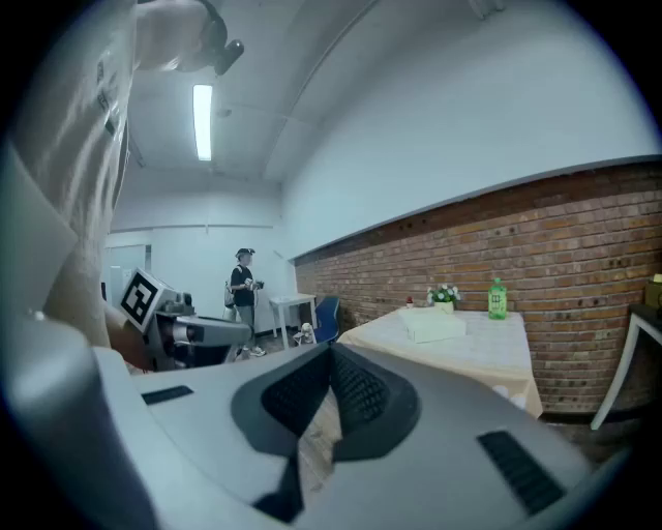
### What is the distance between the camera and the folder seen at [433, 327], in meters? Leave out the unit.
0.569

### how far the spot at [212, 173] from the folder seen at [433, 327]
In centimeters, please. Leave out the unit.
371.5

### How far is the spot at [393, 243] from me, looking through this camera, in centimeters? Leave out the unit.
122.7

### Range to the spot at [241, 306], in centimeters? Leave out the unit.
193.3

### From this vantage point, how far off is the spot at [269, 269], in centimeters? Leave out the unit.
280.0

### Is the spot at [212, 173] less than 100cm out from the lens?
no

